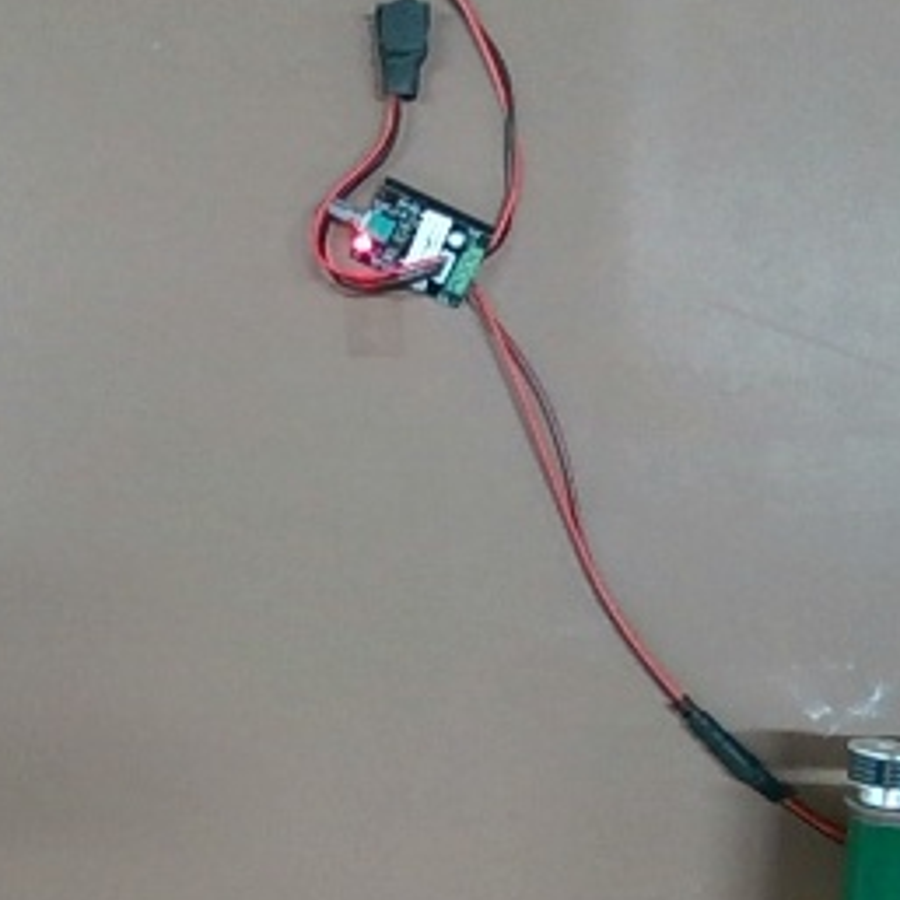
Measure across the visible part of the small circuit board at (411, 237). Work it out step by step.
Physical span ≈ 5.2 cm
Opposite edges: (362, 214), (479, 270)
Span in the image = √((479 - 362)² + (270 - 214)²) = 130 px
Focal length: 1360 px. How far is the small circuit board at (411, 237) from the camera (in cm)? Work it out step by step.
Depth = focal length · physical span / span in the image = 1360 · 5.2 / 130 = 54.4 cm
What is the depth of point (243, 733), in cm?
57.1
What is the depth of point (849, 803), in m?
0.51
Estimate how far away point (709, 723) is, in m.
0.56
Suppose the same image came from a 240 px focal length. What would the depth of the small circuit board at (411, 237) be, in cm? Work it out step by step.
Depth = focal length · physical span / span in the image = 240 · 5.2 / 130 = 9.6 cm
